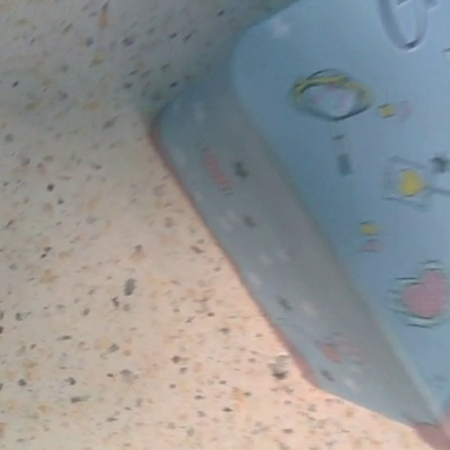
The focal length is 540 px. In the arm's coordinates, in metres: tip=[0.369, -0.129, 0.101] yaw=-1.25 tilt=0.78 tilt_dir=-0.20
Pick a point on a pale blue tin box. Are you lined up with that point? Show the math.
Pale blue tin box: pixel (427, 163)
Spot straight below the gripper: (123, 318)
Error right in the picture: about 0.060 m
Error up in the picture: about 0.043 m
Picture right, in the arm's axes = (cos(yaw), sin(yaw)) = (cos(-1.25), sin(-1.25)) = (0.315, -0.949)
Picture up, in the arm's axes = (-sin(yaw), cos(yaw)) = (0.949, 0.315)
Move = error right * picture right + error up * picture up = 0.060 * (0.315, -0.949) + 0.043 * (0.949, 0.315) = (0.060, -0.043) m
Goal = tip + move = (0.369, -0.129) + (0.060, -0.043) = (0.429, -0.172) m
Distance to move = sqrt(0.060^2 + (-0.043)^2) = 0.074 m
Lined up (within 0.02 m)? 0.074 >= 0.02, so no
